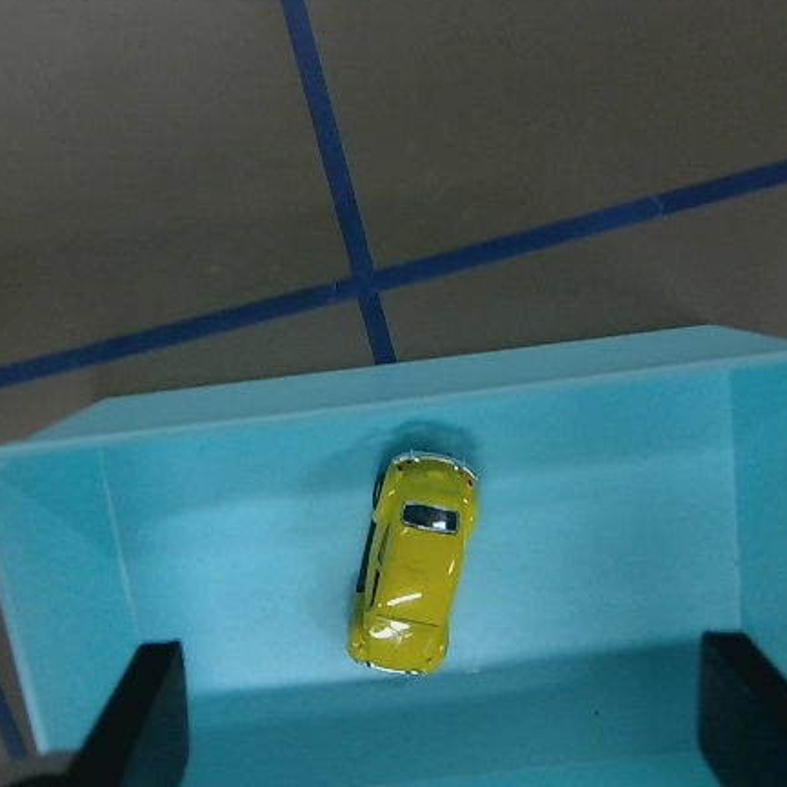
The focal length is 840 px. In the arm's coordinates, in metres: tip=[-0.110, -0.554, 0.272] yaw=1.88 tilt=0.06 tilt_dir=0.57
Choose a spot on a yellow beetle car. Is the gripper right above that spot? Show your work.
Yellow beetle car: at (426, 491)
Where the gripper would land: (395, 405)
Offset right in the image ≈ 0.013 m
Offset up in the image ≈ -0.032 m
Image right, in the arm's axes = (cos(yaw), sin(yaw)) = (cos(1.88), sin(1.88)) = (-0.304, 0.953)
Image up, in the arm's axes = (-sin(yaw), cos(yaw)) = (-0.953, -0.304)
Move = offset right × image right + offset up × image up = 0.013 × (-0.304, 0.953) + (-0.032) × (-0.953, -0.304) = (0.027, 0.022) m
New position = tip + move = (-0.110, -0.554) + (0.027, 0.022) = (-0.083, -0.532) m
Distance to move = √(0.027² + 0.022²) = 0.035 m
Lined up (within 0.02 m)? 0.035 ≥ 0.02, so no
